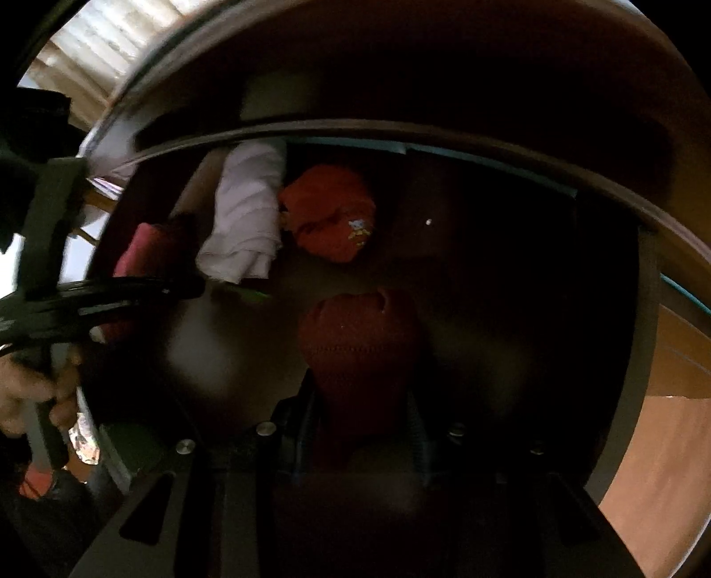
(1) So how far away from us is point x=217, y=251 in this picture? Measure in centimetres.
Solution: 17.2 cm.
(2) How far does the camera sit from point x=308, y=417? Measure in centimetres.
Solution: 9.7 cm.
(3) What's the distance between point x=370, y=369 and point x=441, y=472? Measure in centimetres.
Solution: 4.9 cm.
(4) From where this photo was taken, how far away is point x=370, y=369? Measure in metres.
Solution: 0.103 m.
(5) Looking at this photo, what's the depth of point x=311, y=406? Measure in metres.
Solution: 0.104 m.
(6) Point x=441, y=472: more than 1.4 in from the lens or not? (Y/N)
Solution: Y.
